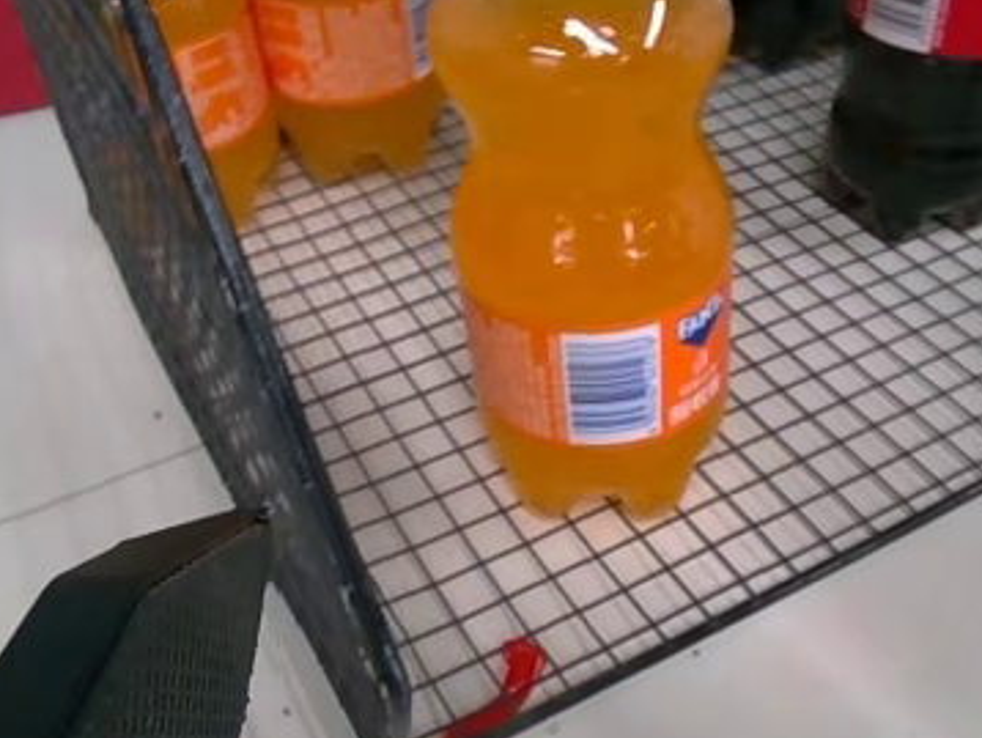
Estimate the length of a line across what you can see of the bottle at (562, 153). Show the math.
Actual size ≈ 5.0 cm
Endpoints: (470, 153), (711, 153)
Apparent size = 711 - 470 = 241 px
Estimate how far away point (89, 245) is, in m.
0.366
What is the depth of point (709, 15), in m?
0.197
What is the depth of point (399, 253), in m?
0.349
